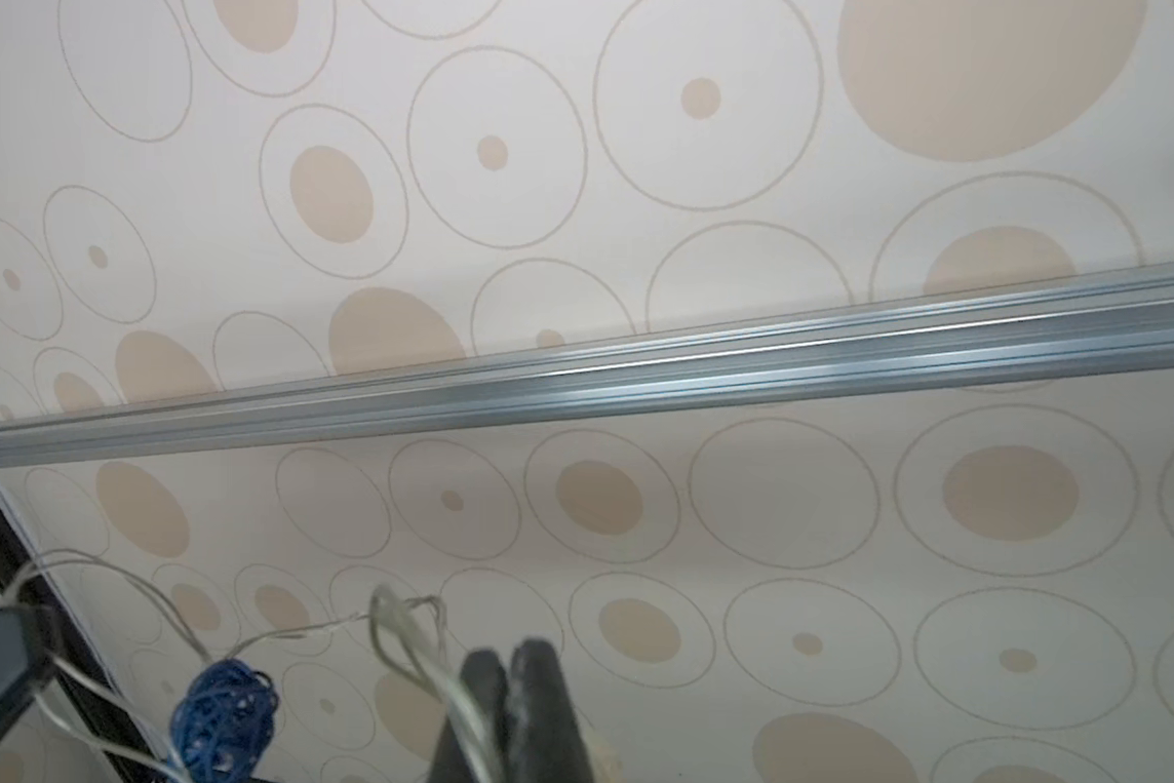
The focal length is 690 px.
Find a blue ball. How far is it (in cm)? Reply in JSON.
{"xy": [235, 689], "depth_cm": 16.7}
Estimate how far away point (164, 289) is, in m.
0.51
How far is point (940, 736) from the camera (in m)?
0.43
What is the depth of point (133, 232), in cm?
49.4
